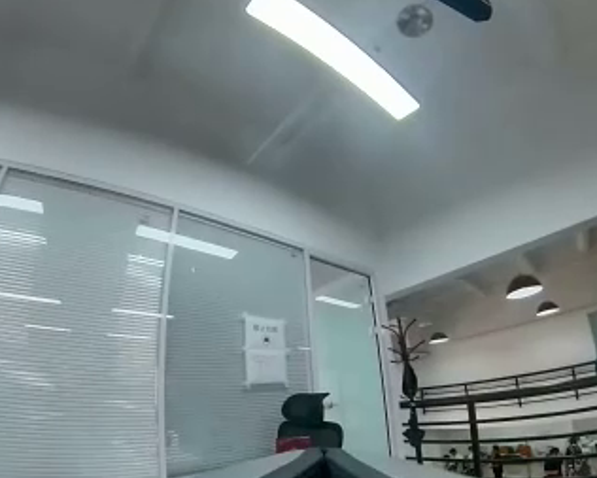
depth of the point at (121, 346)
Round it. Answer in a sentence. -> From the lens, the point at (121, 346) is about 1.3m away.
depth of the point at (282, 237)
Round it. Answer in a sentence. -> The camera is separated from the point at (282, 237) by 2.4m.
Give me the difference in range between the point at (461, 180) and the point at (153, 443), the first being farther. Round it. Answer in a sentence. -> Seen from the camera, the point at (461, 180) lies further off than the point at (153, 443) by about 1.6m.
